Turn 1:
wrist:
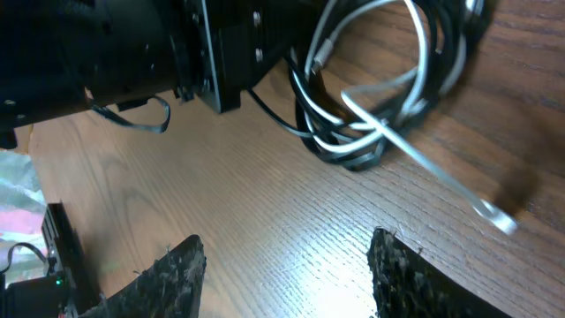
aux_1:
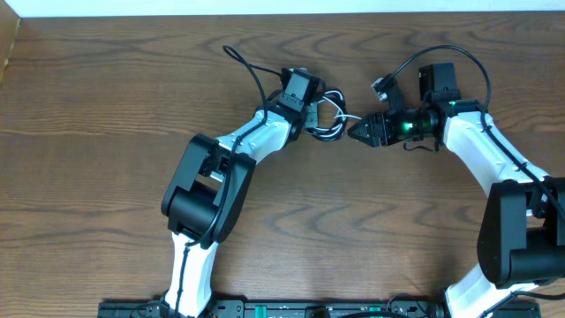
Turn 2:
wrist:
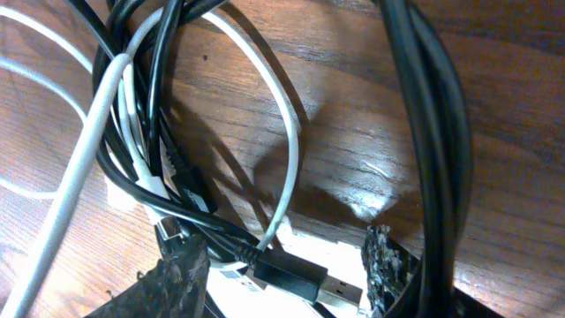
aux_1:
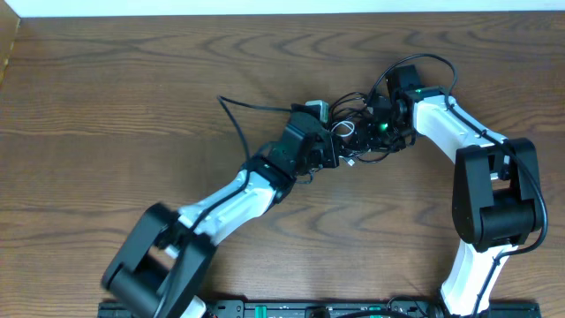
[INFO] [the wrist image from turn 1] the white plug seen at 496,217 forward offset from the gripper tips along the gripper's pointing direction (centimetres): 4
